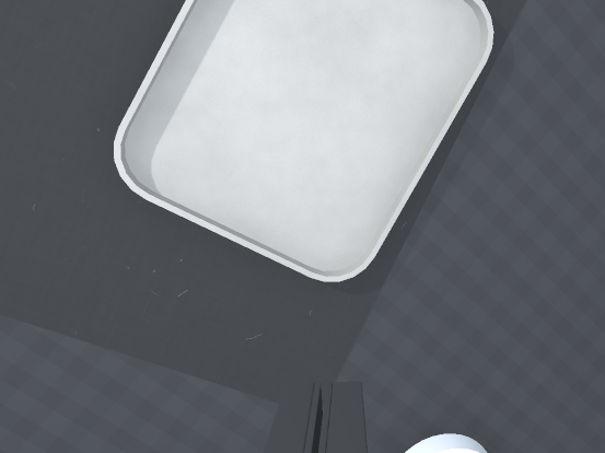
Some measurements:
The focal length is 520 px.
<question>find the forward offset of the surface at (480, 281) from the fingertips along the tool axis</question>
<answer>26.5 cm</answer>
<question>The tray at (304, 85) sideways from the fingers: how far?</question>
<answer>Left 3.1 cm</answer>
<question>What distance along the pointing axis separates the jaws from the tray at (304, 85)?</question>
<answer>24.7 cm</answer>
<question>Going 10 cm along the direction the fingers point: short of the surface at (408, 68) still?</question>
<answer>Yes</answer>
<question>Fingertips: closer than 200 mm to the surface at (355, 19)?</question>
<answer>No</answer>
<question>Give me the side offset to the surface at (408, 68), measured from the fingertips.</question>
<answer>Right 3.5 cm</answer>
